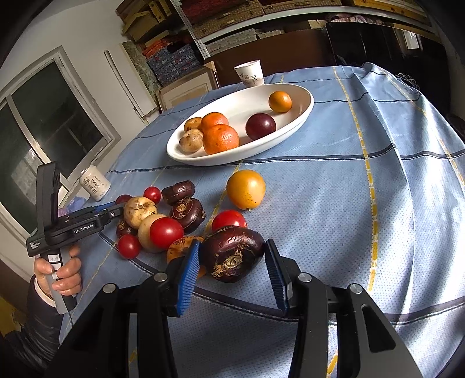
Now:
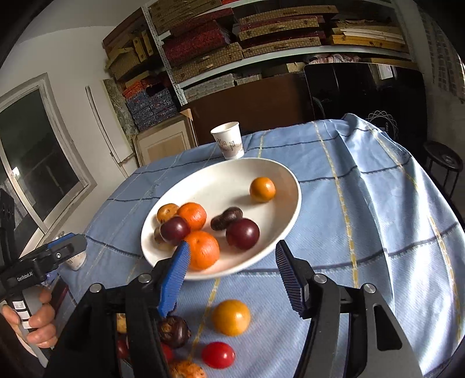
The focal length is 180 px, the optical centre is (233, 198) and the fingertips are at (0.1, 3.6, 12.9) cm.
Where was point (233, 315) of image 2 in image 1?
[248, 181]
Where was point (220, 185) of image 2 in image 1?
[243, 105]
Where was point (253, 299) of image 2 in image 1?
[268, 179]
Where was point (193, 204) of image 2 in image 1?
[215, 113]
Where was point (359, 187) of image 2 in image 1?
[369, 105]
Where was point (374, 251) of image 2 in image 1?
[384, 147]
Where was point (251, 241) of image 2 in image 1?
[268, 130]
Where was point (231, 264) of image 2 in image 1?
[248, 147]
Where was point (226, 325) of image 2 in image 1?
[240, 191]
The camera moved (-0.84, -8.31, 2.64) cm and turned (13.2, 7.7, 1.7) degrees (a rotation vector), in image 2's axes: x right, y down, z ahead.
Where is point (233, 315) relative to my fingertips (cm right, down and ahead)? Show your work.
Match in image 1: (248, 181)
Lens distortion: too large to triangulate
Depth: about 13.3 cm
Right of the camera: about 0.0 cm
Down from the camera: about 10.2 cm
From the fingertips = (right, down, depth) - fingertips = (0.0, 10.2, 13.3) - (0.1, 3.6, 12.9) = (-0.1, 6.6, 0.4) cm
If I closed now, would that point be between the fingertips? no
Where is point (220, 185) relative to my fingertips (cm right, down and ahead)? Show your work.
Match in image 1: (243, 105)
Lens distortion: too large to triangulate
Depth: about 35.3 cm
Right of the camera = (x - centre x) * depth / focal length = (220 - 233) * 35.3 / 180 = -2.5 cm
Down from the camera = (y - centre y) * depth / focal length = (185 - 198) * 35.3 / 180 = -2.5 cm
From the fingertips = (right, down, depth) - fingertips = (-2.5, -2.5, 35.3) - (0.1, 3.6, 12.9) = (-2.6, -6.1, 22.4) cm
If I closed now, would that point be between the fingertips? no
